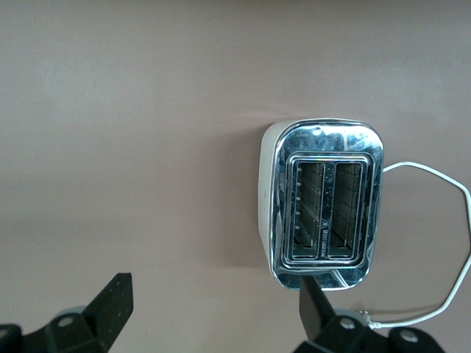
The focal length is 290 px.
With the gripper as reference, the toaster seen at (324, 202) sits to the right.
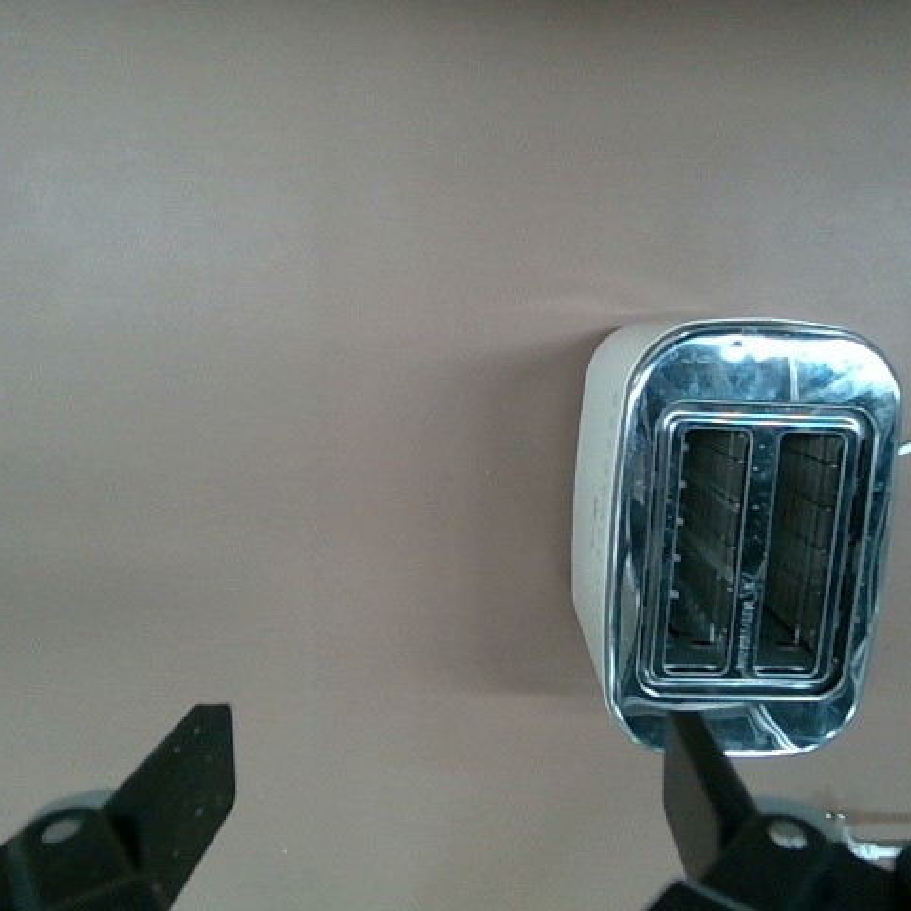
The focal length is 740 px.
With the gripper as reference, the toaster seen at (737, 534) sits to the right.
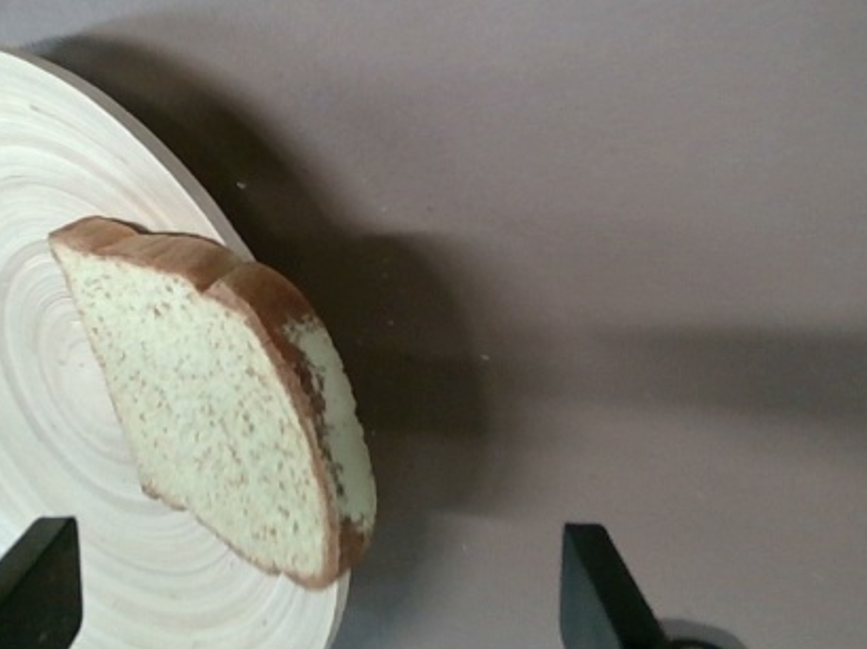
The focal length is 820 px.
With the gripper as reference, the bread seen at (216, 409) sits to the left.
